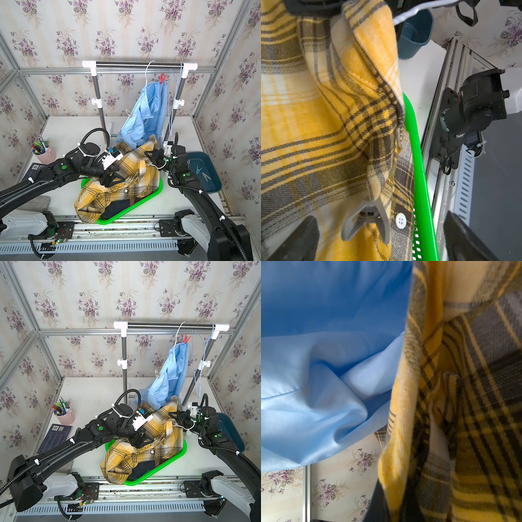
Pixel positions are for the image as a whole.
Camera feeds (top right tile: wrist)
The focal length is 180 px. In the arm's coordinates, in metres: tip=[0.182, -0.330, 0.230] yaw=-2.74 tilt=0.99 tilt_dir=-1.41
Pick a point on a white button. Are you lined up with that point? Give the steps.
White button: at (400, 220)
Where the gripper would land, going straight down: (363, 223)
Gap right in the picture: about 0.045 m
Gap up in the picture: about 0.003 m
Picture right, in the arm's axes = (cos(yaw), sin(yaw)) = (cos(-2.74), sin(-2.74)) = (-0.920, -0.391)
Picture up, in the arm's axes = (-sin(yaw), cos(yaw)) = (0.391, -0.920)
Move = gap right * picture right + gap up * picture up = 0.045 * (-0.920, -0.391) + 0.003 * (0.391, -0.920) = (-0.040, -0.020) m
New position = tip + move = (0.182, -0.330) + (-0.040, -0.020) = (0.142, -0.350) m
Length of the move = sqrt((-0.040)^2 + (-0.020)^2) = 0.045 m
Lined up (within 0.02 m)? 0.045 >= 0.02, so no
